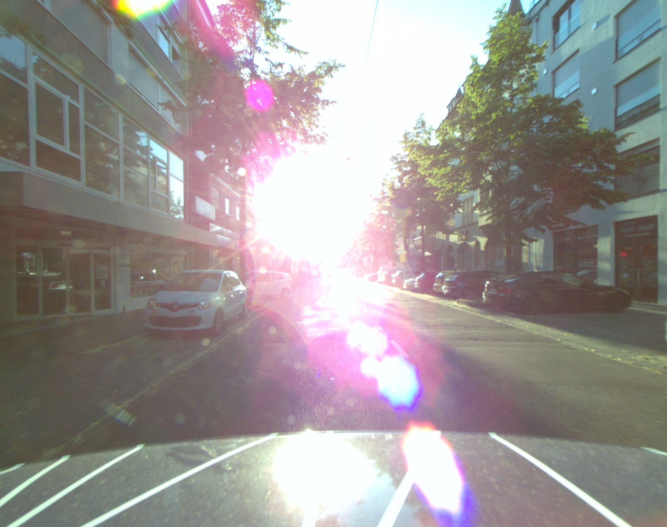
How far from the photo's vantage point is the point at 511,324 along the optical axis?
9395mm

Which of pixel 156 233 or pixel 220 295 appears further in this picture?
pixel 156 233

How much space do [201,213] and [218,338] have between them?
35.2 ft

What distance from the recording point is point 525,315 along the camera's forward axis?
10235mm

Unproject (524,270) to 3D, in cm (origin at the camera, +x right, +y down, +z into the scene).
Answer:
(1203, 48, 2007)

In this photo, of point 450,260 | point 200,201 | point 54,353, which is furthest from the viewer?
point 450,260

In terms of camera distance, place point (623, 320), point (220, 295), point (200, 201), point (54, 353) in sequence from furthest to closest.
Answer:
point (200, 201) > point (623, 320) > point (220, 295) > point (54, 353)

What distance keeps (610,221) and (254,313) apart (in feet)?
51.5

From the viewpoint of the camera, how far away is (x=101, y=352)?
6105 millimetres

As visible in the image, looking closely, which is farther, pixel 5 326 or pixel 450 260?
pixel 450 260

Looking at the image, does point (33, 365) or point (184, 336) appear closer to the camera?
point (33, 365)

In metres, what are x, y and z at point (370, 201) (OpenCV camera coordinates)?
(4.38, -7.34, 38.20)

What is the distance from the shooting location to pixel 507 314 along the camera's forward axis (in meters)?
11.2

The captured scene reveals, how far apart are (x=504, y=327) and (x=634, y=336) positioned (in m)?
2.74

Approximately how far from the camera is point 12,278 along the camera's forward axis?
8467mm

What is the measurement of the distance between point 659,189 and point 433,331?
11008mm

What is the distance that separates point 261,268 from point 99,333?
77.0 ft

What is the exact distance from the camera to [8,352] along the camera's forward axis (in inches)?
234

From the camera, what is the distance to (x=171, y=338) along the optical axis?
765 cm

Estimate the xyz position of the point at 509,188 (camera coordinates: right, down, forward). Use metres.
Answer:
(6.22, -2.64, 11.36)

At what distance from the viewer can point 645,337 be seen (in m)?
7.44

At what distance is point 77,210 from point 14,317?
445 cm

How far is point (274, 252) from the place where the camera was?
39.2 m
